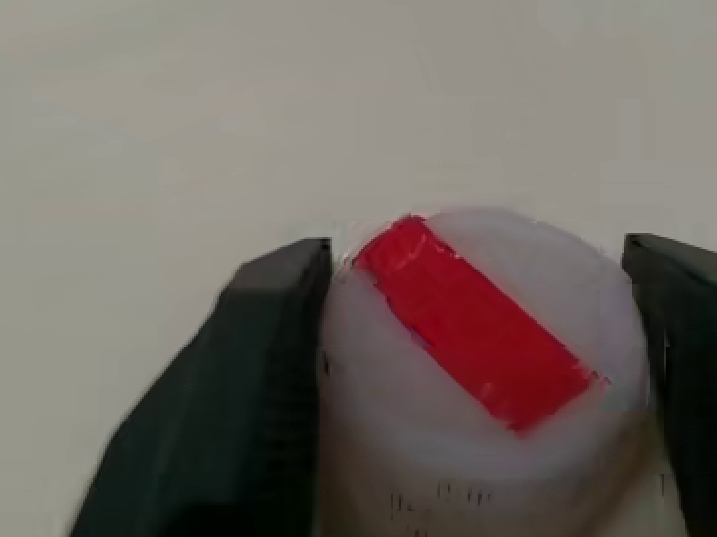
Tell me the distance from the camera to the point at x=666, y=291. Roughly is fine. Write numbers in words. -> eight centimetres
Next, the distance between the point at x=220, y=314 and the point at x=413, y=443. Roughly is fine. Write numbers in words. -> two centimetres
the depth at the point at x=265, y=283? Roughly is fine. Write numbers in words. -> nine centimetres
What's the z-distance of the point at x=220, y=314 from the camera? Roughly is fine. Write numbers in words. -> eight centimetres
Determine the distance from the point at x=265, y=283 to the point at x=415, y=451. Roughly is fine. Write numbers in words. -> two centimetres
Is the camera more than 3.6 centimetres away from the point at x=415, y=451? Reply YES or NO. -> YES
